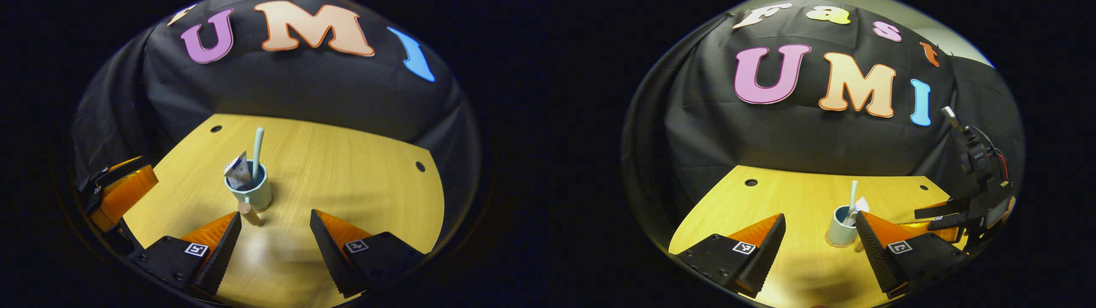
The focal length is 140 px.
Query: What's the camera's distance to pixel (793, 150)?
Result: 21.9 inches
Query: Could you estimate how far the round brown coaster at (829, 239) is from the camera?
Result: 10.6 inches
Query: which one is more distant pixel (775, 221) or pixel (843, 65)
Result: pixel (843, 65)
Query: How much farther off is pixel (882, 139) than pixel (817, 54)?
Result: 7.1 inches
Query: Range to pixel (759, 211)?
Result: 13.1 inches
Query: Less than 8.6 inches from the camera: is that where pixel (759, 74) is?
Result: no
